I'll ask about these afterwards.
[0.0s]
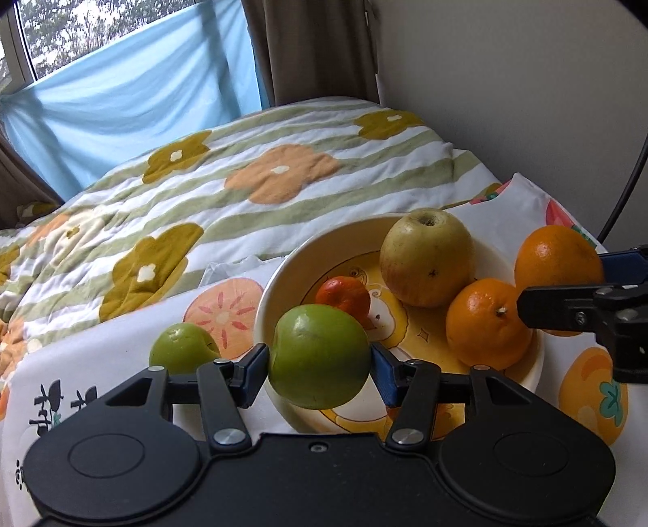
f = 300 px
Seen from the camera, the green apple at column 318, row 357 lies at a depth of 12.3 cm.
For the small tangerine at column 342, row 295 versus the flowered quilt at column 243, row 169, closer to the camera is the small tangerine.
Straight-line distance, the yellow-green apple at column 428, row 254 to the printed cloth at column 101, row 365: 30.3 cm.
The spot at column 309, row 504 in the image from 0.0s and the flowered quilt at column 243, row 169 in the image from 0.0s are 83.3 cm apart.
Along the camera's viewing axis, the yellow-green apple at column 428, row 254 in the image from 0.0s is 18.7 cm out.
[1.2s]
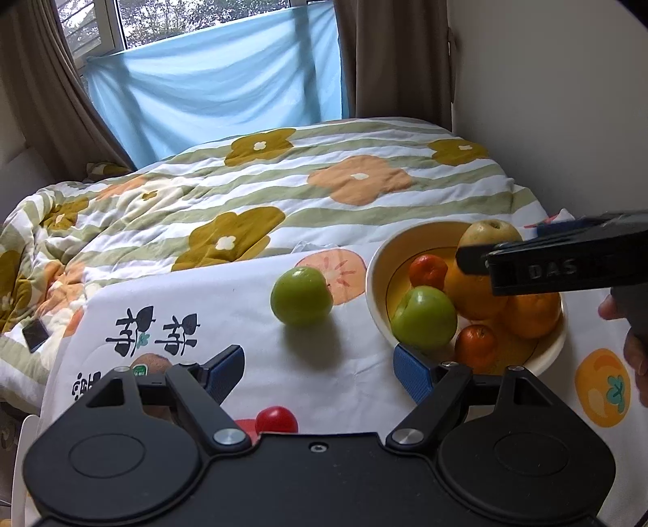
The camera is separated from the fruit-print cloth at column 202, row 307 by 31.3 cm.
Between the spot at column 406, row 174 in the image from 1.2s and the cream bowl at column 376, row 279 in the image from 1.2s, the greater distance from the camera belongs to the spot at column 406, row 174 in the image from 1.2s.
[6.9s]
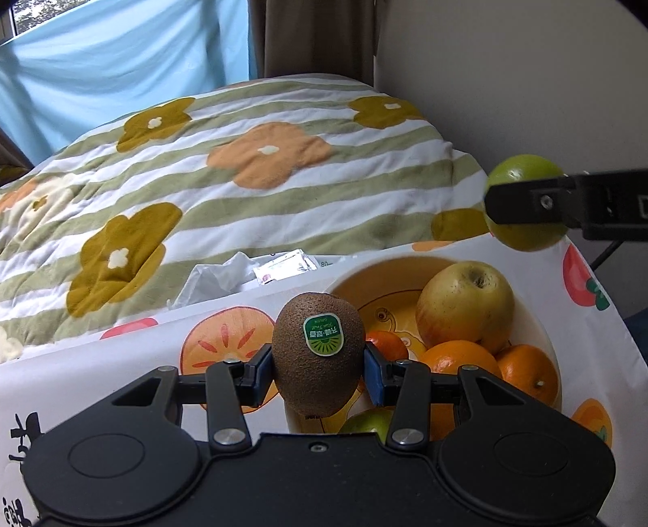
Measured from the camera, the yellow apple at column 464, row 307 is 16.9 cm away.
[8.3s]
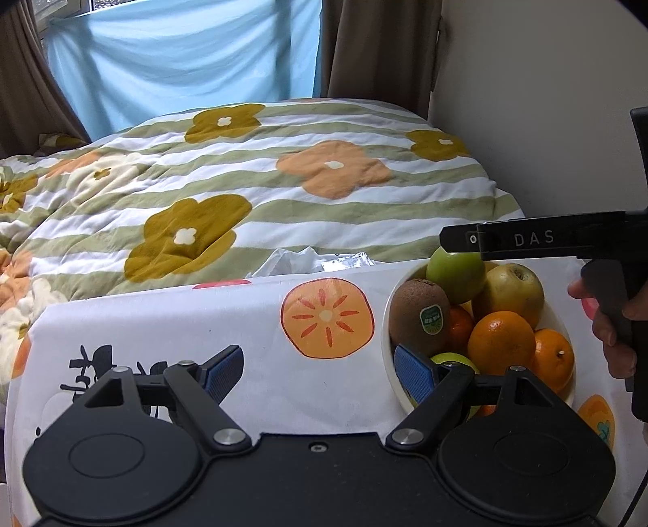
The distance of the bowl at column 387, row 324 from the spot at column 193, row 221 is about 52.7 cm.
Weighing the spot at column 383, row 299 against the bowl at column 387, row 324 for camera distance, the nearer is the bowl at column 387, row 324.
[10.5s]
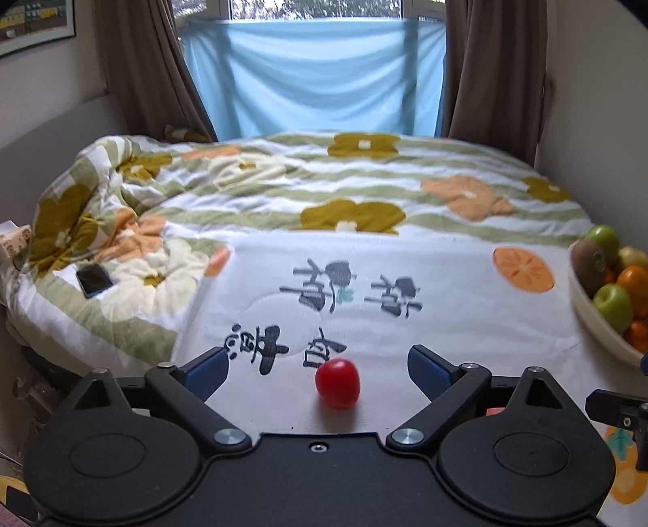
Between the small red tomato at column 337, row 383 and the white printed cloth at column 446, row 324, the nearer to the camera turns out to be the small red tomato.
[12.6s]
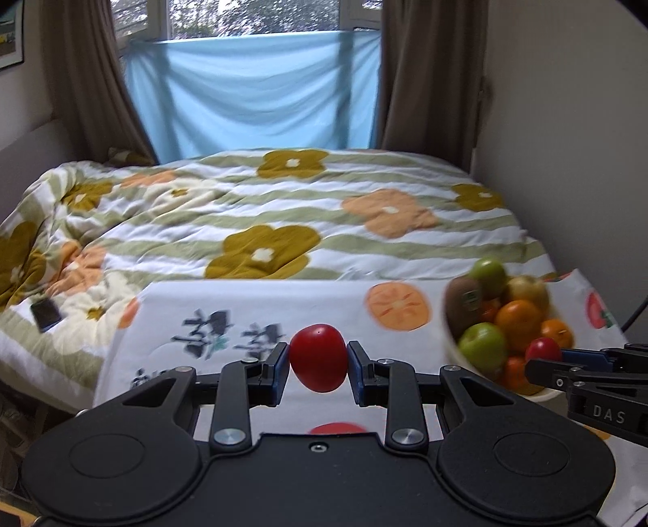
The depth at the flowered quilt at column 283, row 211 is 87.6 cm.
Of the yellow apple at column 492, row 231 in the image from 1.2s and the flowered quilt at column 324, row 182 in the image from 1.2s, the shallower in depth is the yellow apple.
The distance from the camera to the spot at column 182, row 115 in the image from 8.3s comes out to 94.4 cm.
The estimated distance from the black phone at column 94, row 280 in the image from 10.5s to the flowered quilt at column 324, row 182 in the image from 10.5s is 70.3 cm.
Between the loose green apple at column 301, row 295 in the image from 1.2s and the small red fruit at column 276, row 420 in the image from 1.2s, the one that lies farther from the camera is the loose green apple.
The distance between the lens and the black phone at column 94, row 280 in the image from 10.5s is 59.4 cm.
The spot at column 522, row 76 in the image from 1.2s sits 66.8 cm from the camera.
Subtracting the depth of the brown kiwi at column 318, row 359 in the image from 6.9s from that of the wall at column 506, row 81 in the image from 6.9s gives 44.7 cm.
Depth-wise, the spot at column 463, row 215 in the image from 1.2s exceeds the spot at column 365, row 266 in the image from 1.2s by 32.2 cm.
